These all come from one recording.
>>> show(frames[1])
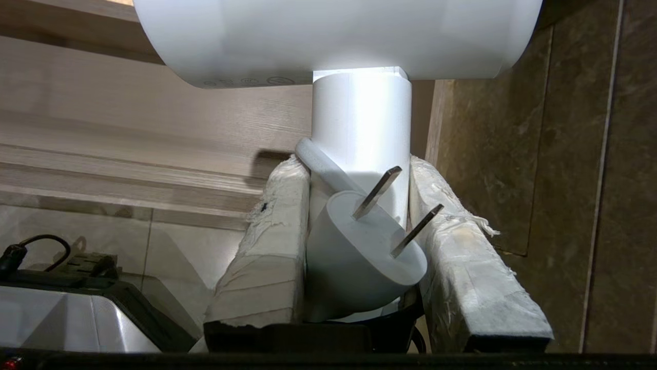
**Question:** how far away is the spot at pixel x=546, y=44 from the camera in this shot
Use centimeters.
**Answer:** 40.7 cm

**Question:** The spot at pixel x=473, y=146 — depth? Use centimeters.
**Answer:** 54.1 cm

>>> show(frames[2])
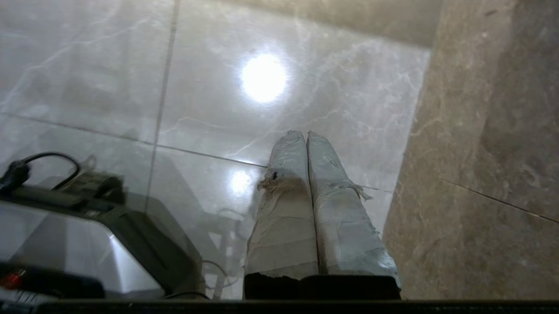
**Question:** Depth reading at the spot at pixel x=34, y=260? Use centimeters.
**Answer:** 40.8 cm

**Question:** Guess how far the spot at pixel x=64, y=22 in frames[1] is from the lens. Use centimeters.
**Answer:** 40.6 cm

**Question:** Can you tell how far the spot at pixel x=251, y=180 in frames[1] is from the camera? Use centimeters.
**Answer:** 50.9 cm

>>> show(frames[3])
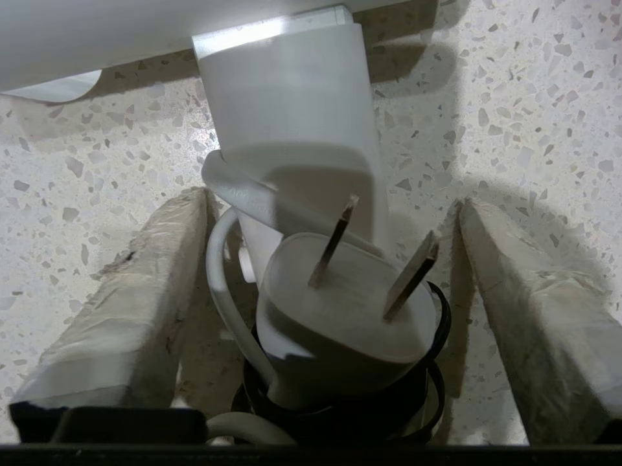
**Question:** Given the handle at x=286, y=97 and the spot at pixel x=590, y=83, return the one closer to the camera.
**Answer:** the handle at x=286, y=97

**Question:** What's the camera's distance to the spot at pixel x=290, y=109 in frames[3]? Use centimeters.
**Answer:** 10.2 cm

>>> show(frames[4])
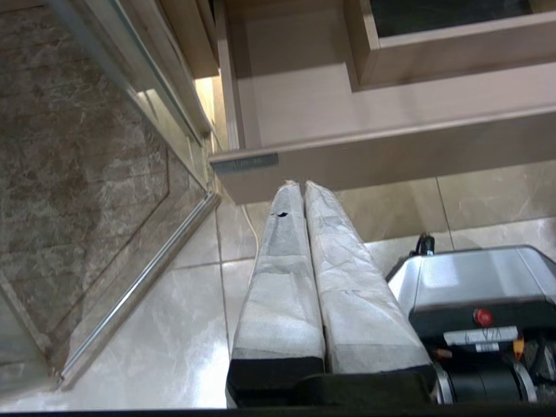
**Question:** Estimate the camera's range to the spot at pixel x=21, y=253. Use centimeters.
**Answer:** 91.0 cm

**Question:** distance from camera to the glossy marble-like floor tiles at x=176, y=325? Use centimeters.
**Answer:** 87.2 cm

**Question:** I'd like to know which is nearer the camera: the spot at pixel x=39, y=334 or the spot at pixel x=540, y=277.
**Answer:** the spot at pixel x=540, y=277

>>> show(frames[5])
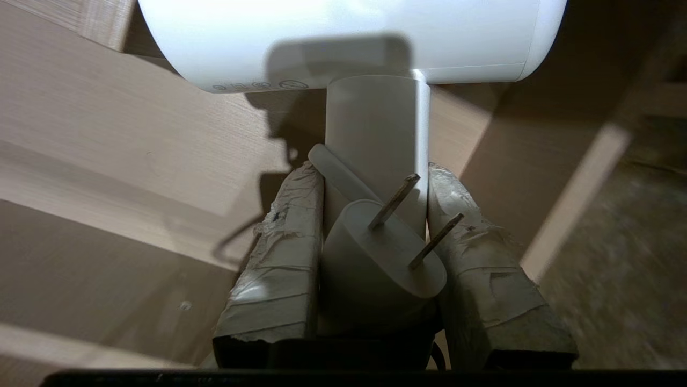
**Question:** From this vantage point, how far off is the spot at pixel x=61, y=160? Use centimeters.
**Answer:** 27.6 cm

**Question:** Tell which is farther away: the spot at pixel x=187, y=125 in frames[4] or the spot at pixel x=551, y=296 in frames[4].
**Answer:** the spot at pixel x=187, y=125 in frames[4]

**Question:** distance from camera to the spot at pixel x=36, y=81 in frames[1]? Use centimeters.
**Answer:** 46.2 cm

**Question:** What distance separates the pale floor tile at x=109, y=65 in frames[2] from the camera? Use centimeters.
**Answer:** 59.4 cm

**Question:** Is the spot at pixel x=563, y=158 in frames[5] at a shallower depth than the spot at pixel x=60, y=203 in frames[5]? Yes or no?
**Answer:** yes

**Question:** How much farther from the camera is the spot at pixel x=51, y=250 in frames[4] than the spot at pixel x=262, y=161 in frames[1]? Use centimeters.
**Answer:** 39.3 cm

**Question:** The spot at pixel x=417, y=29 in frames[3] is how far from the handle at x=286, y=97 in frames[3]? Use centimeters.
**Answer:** 5.4 cm

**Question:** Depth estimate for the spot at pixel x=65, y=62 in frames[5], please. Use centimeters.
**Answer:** 25.7 cm

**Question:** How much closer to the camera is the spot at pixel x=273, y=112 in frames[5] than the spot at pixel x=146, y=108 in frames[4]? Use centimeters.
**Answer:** 26.9 cm

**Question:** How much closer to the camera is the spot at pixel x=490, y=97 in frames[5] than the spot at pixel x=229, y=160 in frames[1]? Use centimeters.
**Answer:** 21.5 cm

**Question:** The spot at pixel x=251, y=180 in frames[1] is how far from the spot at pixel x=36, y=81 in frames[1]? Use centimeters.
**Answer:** 32.5 cm

